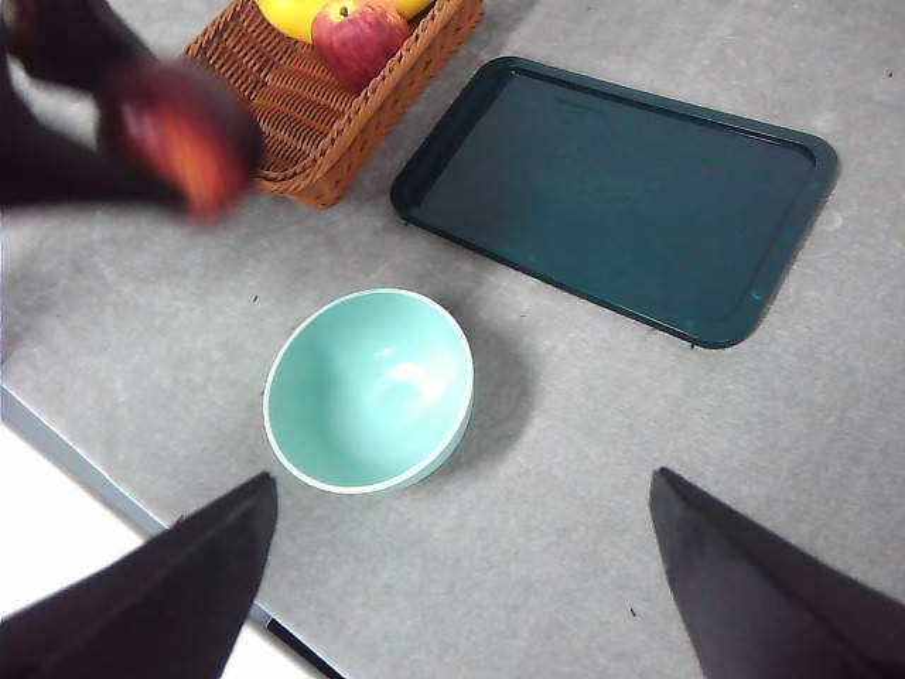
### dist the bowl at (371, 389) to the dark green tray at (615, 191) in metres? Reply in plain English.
Approximately 0.211 metres.

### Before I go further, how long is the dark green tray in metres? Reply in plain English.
I make the dark green tray about 0.274 metres.

